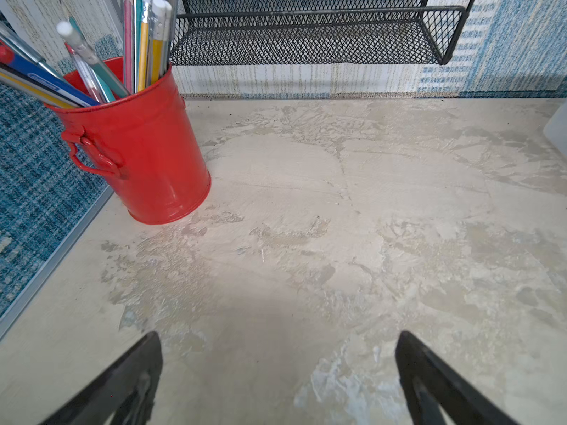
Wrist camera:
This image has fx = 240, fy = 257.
delta depth point (67, 229) vs point (178, 226)? Use inches. Approximately 2.8 inches
Check which of point (494, 100) and point (215, 69) is farther from the camera. Point (215, 69)
Estimate depth: point (486, 130). Use inches. Approximately 11.7 inches
Give the depth of point (469, 387) relative to the camera. Use inches. Approximately 2.7 inches
How far is point (215, 69) to point (469, 387)? Use inches. Approximately 18.3 inches
Give me the depth of point (445, 170). Use inches. Approximately 10.2 inches
Not the pixel distance, the real one: how far is point (494, 100) from point (67, 229)? Use inches. Approximately 23.9 inches
